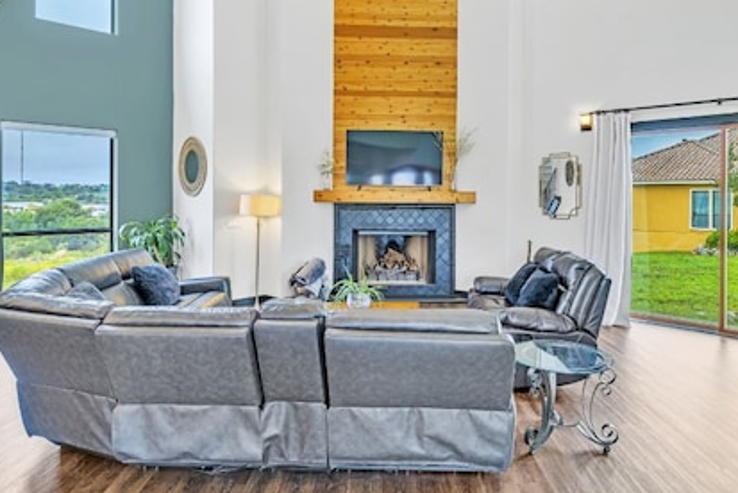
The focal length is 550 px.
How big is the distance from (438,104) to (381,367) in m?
5.19

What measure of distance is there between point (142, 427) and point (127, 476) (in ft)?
0.91

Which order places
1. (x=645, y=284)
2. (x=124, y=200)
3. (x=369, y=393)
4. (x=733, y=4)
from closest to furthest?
(x=369, y=393) < (x=733, y=4) < (x=645, y=284) < (x=124, y=200)

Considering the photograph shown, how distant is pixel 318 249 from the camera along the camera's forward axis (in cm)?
748

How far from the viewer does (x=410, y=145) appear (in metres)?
7.25

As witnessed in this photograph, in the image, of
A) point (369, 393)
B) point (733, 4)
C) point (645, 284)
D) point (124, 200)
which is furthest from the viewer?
point (124, 200)

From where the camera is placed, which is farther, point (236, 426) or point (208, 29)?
point (208, 29)

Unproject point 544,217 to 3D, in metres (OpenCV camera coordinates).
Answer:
(2.28, -0.39, 6.94)

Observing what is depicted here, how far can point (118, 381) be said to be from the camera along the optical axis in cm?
297

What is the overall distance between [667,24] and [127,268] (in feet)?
20.3

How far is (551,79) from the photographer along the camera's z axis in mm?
6760

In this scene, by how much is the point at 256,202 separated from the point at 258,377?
4419 millimetres

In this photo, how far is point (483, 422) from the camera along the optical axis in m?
2.81

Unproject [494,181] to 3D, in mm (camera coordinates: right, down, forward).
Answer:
(1664, -869, 7113)

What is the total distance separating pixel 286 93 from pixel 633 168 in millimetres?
4446

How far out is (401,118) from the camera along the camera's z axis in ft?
23.8

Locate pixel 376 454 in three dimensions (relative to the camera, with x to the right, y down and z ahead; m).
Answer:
(0.05, 1.05, 2.90)

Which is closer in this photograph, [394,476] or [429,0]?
[394,476]

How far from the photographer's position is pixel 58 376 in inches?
124

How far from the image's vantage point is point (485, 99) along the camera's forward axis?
706 centimetres

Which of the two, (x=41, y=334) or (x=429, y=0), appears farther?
(x=429, y=0)

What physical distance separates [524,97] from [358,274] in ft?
10.7

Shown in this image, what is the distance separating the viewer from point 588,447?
127 inches
